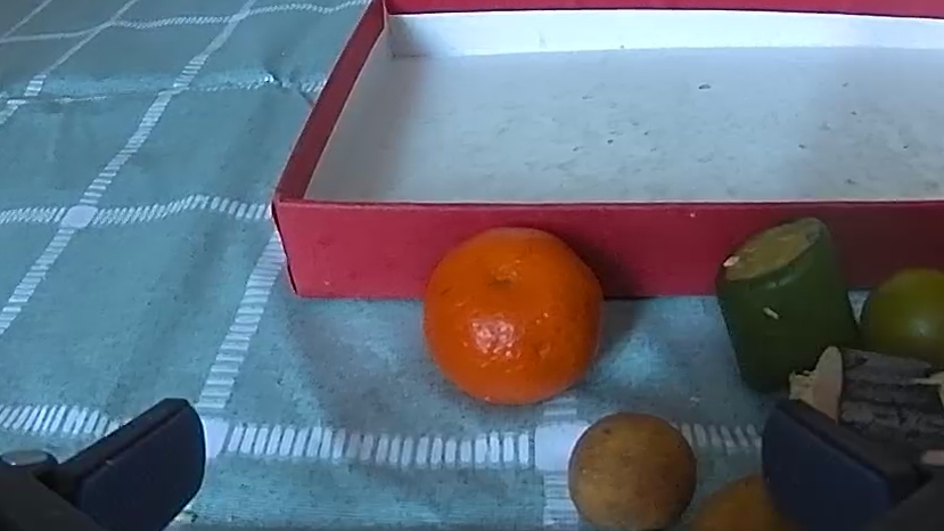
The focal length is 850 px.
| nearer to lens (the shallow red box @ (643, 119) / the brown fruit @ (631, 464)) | The brown fruit |
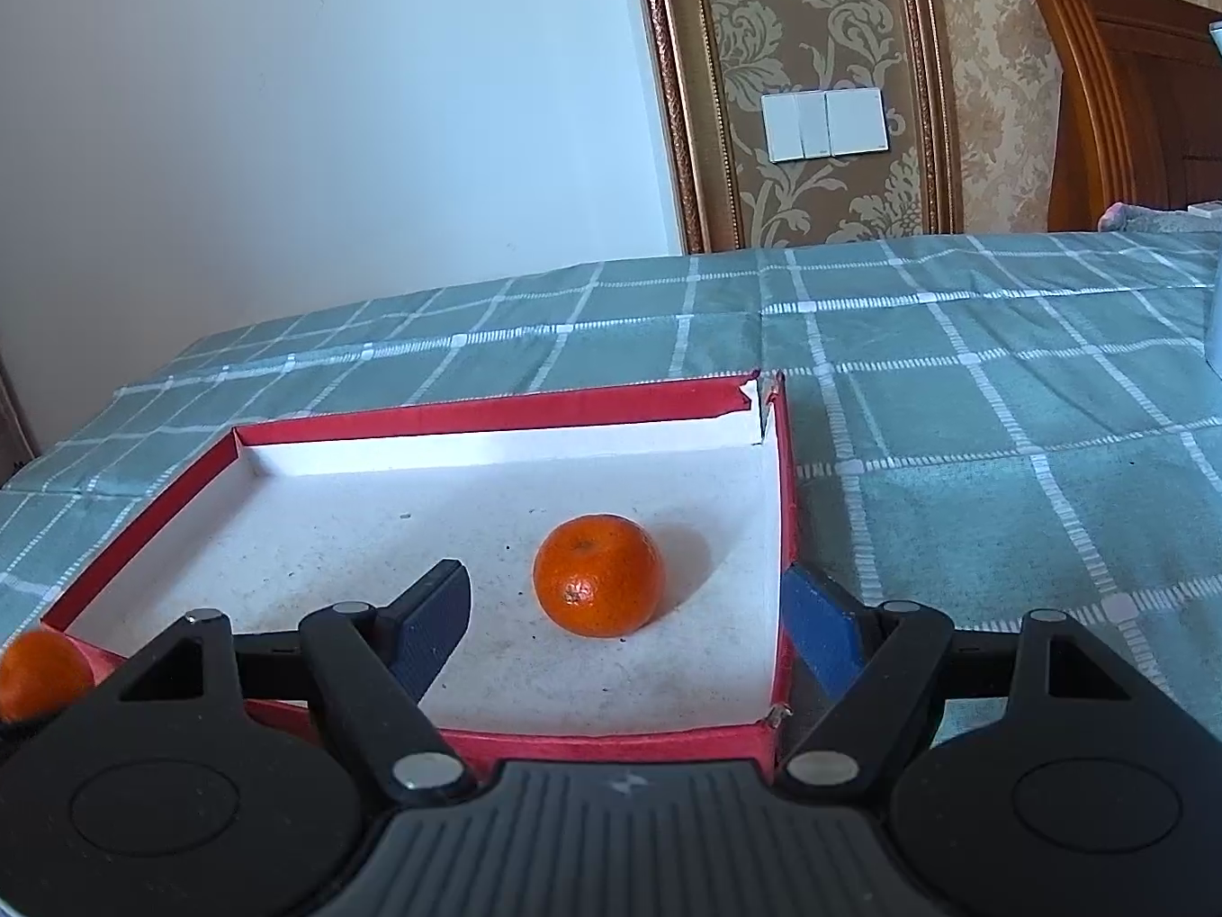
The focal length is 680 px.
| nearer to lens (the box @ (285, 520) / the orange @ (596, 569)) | The orange |
